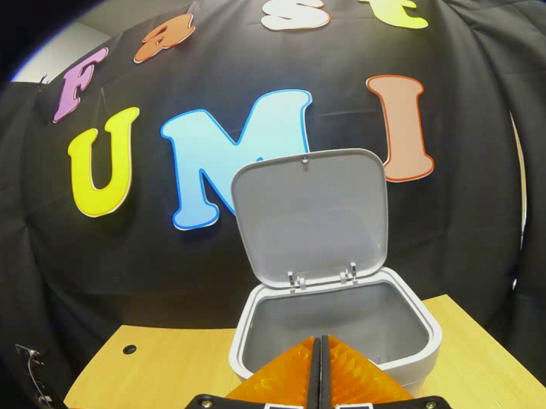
### For my depth test, please say which of the spot at 246,392 and the spot at 182,256 is the farther object.
the spot at 182,256

### How much distance lies between the spot at 295,368 and the spot at 298,237, point to point?
23 cm

### Estimate depth: the spot at 298,237.
31 cm

